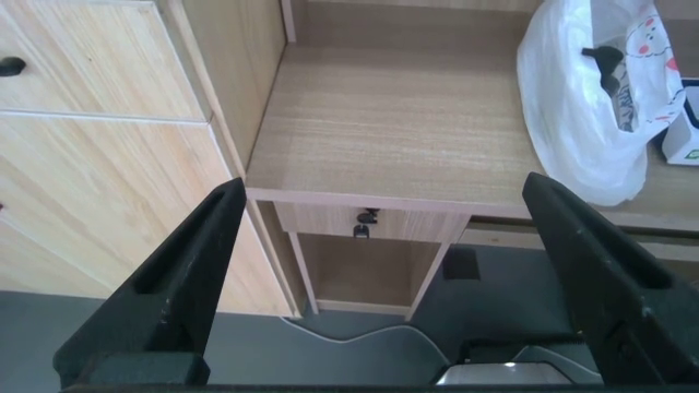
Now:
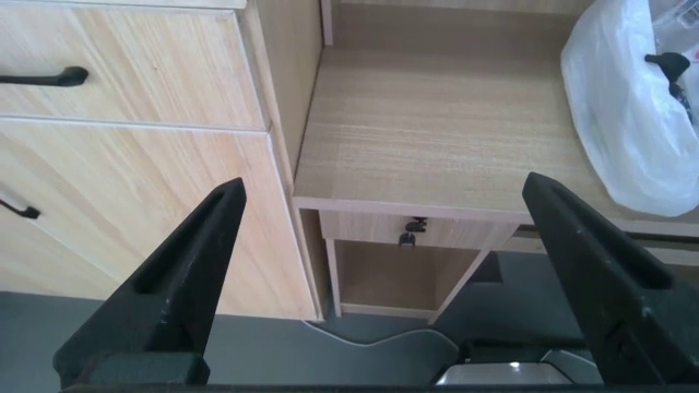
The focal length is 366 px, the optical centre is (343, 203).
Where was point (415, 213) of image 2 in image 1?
[364, 204]
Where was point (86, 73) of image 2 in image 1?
[23, 64]
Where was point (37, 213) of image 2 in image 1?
[1, 207]
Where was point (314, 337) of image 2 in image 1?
[293, 335]
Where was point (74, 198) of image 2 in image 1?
[34, 190]
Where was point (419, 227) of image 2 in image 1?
[371, 218]
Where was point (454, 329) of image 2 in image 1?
[432, 325]
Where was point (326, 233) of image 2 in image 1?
[285, 225]
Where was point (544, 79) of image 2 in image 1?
[500, 74]
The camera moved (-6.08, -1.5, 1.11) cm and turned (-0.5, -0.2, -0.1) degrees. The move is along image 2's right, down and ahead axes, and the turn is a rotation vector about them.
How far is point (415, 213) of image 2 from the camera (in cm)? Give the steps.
Same point in image 1: (364, 204)
Lens distortion: small
Without the rotation = (364, 204) rotated by (0.5, 0.2, 0.1) degrees = (365, 201)
Parallax in x = 365 − 415 = -50 px
Pixels from centre = 365 − 343 = 22 px
Depth = (focal length × move right − pixels from centre × move ahead) / parallax = (366 × (-6.08) − 22 × 1.11) / (-50) = (-2225.28 − 24.42) / (-50) = -2249.7 / (-50) = 45.0 cm
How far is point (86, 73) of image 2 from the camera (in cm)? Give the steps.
Same point in image 1: (23, 64)
Lens distortion: small
Without the rotation = (23, 64) rotated by (0.5, 0.2, 0.1) degrees = (24, 60)
Parallax in x = 24 − 86 = -62 px
Pixels from centre = 24 − 343 = -319 px
Depth = (focal length × move right − pixels from centre × move ahead) / parallax = (366 × (-6.08) − (-319) × 1.11) / (-62) = (-2225.28 − (-354.09)) / (-62) = -1871.19 / (-62) = 30.2 cm
